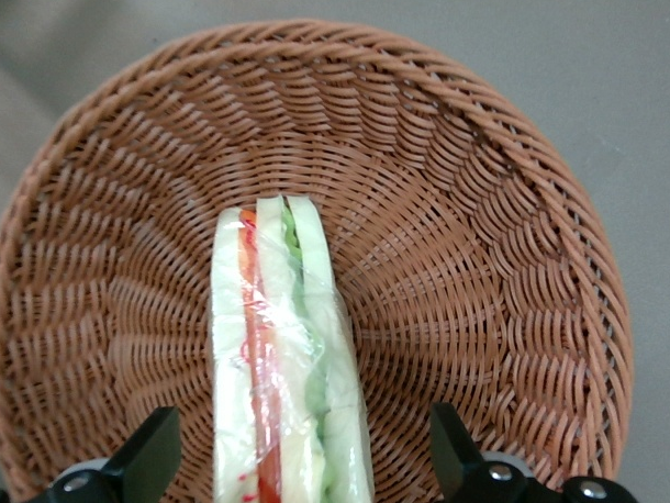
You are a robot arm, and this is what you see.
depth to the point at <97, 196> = 21.8 centimeters.
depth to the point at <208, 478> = 23.7 centimeters.
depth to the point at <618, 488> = 9.5 centimeters.
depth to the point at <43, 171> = 19.8 centimeters.
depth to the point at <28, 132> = 26.5 centimeters.
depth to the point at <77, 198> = 21.4 centimeters.
